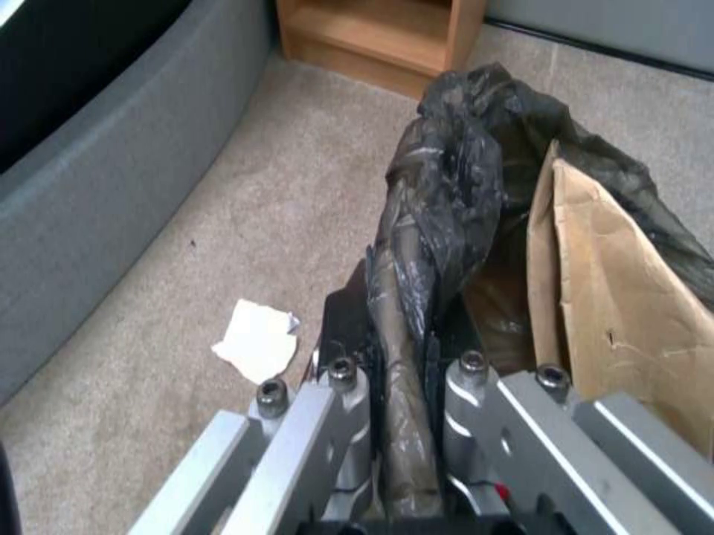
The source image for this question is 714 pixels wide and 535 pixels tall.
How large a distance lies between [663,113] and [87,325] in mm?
1102

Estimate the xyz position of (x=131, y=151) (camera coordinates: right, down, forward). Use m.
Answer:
(-0.338, -0.137, 0.546)

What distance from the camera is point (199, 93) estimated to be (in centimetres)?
63.9

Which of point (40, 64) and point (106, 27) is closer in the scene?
point (40, 64)

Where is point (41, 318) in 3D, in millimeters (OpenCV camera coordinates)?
(-443, 50, 510)

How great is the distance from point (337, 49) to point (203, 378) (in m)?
0.591

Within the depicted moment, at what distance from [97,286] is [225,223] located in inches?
8.23

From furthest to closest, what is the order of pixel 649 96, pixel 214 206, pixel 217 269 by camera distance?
pixel 649 96 > pixel 214 206 > pixel 217 269

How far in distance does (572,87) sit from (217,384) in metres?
0.832

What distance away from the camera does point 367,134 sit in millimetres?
737

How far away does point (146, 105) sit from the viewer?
548mm

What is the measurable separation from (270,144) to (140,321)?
13.68 inches

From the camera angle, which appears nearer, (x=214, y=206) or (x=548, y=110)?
(x=548, y=110)

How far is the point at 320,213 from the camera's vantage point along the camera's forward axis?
0.648m

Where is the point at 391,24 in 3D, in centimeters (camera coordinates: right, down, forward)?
(8.4, -40.9, 79.3)

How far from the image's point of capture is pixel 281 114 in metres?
0.777

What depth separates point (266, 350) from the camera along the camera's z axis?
53.2 centimetres

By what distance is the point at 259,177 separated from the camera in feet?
2.279

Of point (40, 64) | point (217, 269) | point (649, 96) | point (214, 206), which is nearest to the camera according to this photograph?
point (40, 64)

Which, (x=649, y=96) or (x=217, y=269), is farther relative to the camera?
(x=649, y=96)

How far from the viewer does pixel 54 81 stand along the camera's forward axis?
0.462m

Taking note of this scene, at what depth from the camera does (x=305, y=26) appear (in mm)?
804

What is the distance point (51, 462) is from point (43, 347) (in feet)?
0.424
